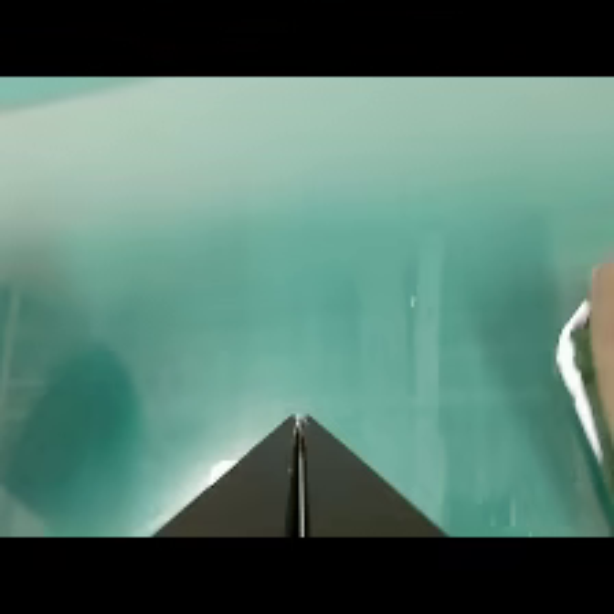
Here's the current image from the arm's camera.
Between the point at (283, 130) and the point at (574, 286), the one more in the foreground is the point at (574, 286).
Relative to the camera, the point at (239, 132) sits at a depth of sixty centimetres.
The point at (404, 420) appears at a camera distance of fifty centimetres.
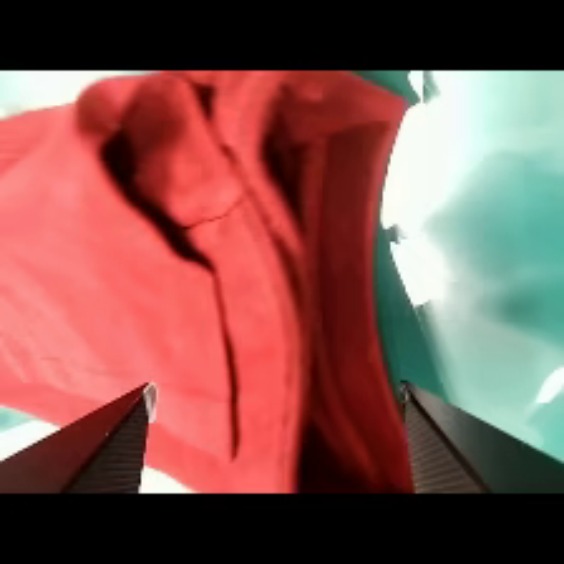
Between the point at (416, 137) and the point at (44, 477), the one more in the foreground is the point at (44, 477).
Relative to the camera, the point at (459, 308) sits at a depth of twenty centimetres.
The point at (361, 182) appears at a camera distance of twenty centimetres.
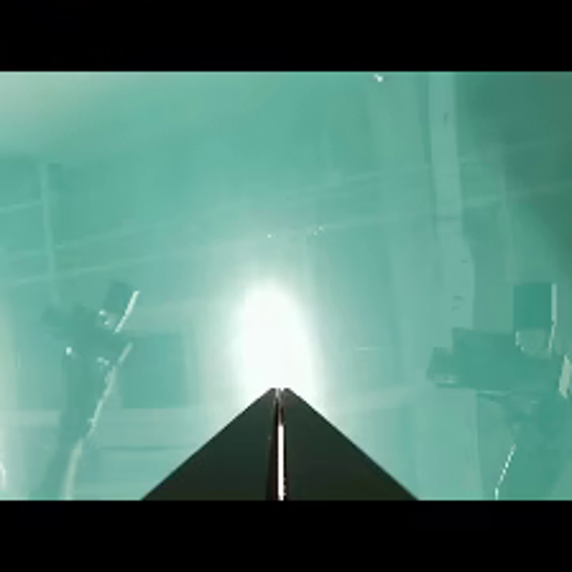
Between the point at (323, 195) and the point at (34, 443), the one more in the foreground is the point at (323, 195).
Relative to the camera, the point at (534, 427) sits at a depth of thirty-four centimetres.
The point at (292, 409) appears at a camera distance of fifteen centimetres.
